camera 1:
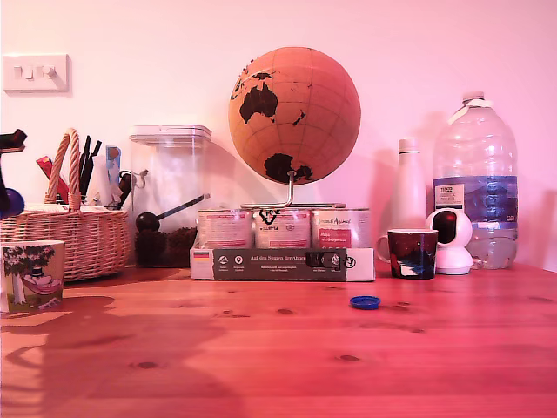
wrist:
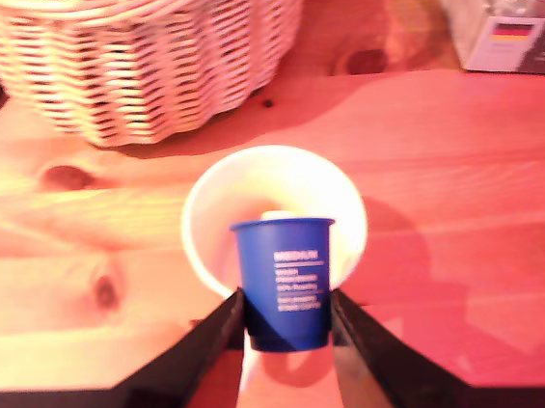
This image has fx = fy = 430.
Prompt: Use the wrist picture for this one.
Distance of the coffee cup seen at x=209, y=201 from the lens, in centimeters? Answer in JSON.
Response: {"answer_cm": 21.5}

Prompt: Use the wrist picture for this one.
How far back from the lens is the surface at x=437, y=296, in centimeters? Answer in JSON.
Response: {"answer_cm": 26.3}

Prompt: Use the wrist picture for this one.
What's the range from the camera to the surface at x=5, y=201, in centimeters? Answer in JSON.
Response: {"answer_cm": 29.2}

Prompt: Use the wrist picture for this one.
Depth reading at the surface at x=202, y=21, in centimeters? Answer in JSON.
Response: {"answer_cm": 23.1}

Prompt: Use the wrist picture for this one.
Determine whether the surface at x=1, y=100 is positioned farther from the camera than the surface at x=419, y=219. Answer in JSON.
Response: {"answer": true}

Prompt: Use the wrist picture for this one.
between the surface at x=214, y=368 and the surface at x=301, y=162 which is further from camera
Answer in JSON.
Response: {"answer": "surface at x=301, y=162"}

